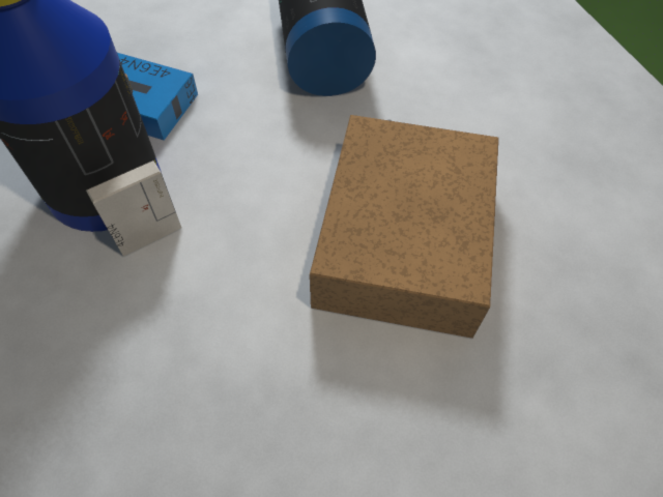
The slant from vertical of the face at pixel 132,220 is 0°.
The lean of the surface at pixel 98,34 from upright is 37°.
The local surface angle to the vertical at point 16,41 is 37°.
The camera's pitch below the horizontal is 57°.
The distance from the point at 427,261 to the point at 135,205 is 15 centimeters.
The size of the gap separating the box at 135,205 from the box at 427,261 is 9 centimeters.
